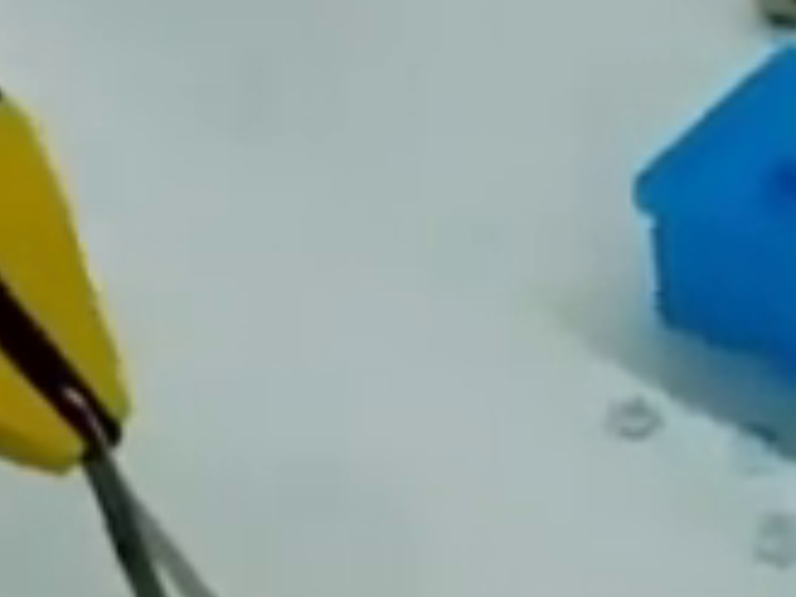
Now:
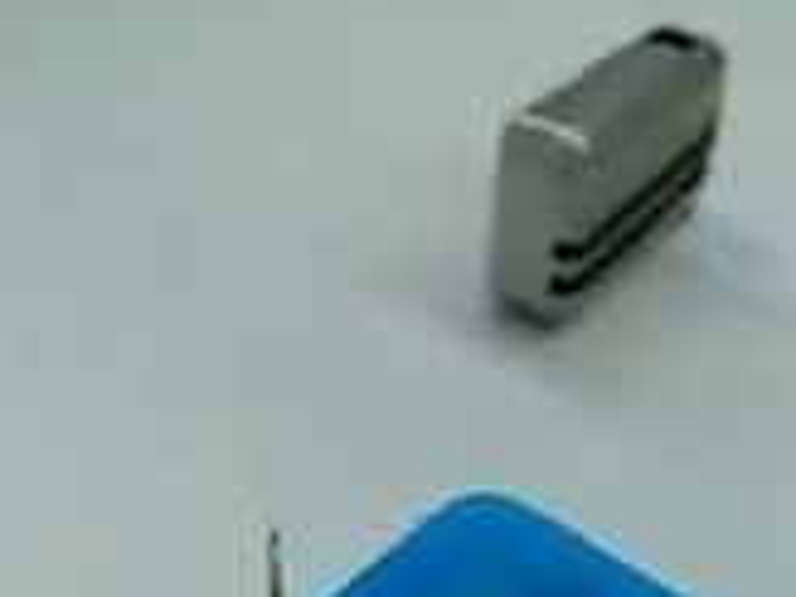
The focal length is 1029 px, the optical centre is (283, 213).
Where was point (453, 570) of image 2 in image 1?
[773, 97]
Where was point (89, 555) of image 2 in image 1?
[579, 146]
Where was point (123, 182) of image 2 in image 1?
out of view
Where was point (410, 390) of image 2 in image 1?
[725, 60]
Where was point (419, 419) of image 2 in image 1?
[735, 72]
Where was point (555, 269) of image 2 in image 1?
out of view
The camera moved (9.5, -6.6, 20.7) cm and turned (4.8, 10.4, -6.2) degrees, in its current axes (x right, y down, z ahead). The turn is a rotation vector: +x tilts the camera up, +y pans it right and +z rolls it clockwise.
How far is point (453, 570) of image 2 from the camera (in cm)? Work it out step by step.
In image 1: (773, 97)
Lens distortion: too large to triangulate
Depth ≈ 17.8 cm
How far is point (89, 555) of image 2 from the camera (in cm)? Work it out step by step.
In image 1: (579, 146)
Lens distortion: too large to triangulate
Depth ≈ 23.9 cm
